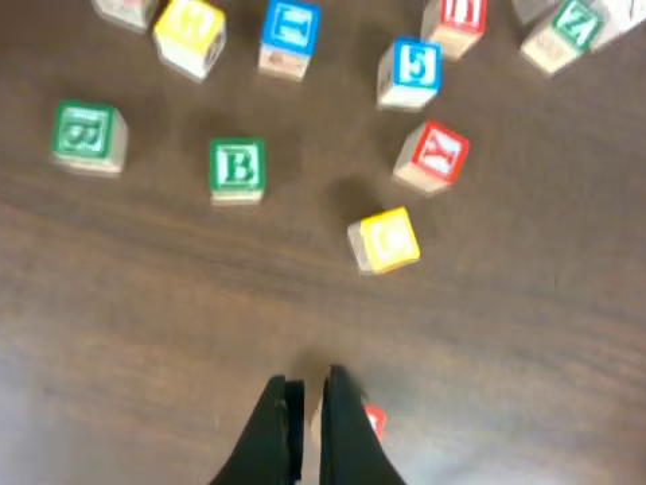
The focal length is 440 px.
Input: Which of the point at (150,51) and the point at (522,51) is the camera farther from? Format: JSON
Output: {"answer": "point at (522,51)"}
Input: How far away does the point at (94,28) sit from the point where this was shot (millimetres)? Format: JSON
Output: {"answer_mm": 262}
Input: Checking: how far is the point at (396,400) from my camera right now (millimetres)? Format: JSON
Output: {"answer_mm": 282}
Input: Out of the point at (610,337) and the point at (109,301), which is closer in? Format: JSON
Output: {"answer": "point at (109,301)"}
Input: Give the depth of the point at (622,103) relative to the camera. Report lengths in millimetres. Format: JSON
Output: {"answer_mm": 335}
